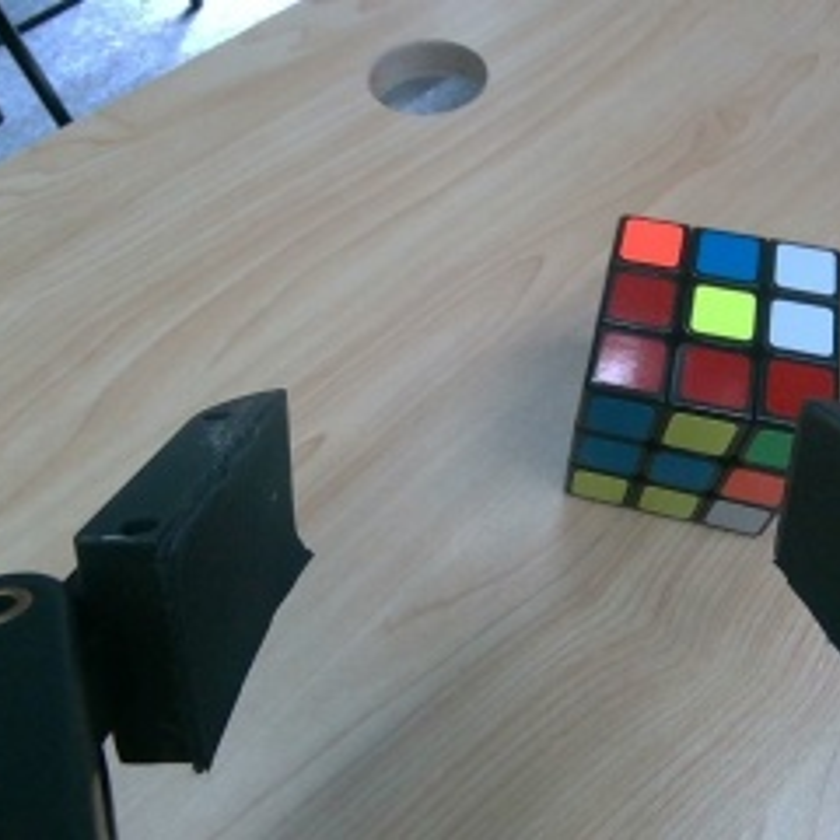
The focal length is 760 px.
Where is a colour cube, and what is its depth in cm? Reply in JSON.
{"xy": [712, 358], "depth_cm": 17.2}
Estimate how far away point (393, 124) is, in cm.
30.1
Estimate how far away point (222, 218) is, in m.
0.28
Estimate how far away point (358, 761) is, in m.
0.18
